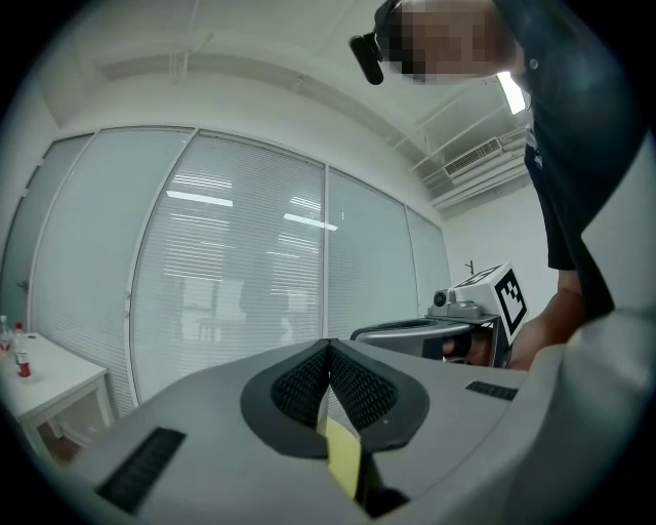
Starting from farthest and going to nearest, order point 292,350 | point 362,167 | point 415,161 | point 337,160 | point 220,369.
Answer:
point 415,161
point 362,167
point 337,160
point 292,350
point 220,369

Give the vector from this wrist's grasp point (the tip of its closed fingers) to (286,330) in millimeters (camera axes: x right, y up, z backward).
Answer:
(-252, -323, -707)

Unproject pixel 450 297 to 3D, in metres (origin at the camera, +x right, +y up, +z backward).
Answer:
(0.145, -0.041, -0.157)

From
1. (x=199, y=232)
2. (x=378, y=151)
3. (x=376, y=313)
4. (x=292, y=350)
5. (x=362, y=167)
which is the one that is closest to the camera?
(x=292, y=350)

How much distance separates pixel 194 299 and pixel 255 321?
0.337m

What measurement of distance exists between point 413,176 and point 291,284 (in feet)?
8.386

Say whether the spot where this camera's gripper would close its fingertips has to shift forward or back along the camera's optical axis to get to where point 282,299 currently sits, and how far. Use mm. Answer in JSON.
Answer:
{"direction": "forward", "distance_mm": 735}

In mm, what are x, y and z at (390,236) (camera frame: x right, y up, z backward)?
(585, 269, -1438)

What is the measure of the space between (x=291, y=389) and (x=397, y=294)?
1418 mm

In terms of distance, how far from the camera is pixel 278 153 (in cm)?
103.6

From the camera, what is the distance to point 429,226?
2.011 metres

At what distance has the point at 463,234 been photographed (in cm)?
207.0

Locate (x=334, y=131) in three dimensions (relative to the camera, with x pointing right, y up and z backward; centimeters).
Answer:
(5.4, 149.5, -143.7)

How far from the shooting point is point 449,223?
7.503 feet

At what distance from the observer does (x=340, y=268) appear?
3.531 ft

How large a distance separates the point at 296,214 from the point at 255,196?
29.3cm

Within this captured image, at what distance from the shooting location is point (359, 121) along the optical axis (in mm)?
1729

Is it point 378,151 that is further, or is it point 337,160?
point 378,151

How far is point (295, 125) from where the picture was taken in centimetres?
118.1

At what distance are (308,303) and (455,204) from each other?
3029mm

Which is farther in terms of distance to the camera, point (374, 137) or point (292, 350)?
point (374, 137)

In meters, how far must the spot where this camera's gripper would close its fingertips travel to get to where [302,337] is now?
0.850

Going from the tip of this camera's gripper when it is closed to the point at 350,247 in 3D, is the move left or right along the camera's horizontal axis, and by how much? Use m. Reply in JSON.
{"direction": "right", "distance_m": 0.144}

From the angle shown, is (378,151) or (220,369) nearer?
(220,369)

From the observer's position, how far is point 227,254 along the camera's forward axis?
29.39 inches

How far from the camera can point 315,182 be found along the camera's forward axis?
1144mm

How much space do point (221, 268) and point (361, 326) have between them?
3.163 feet
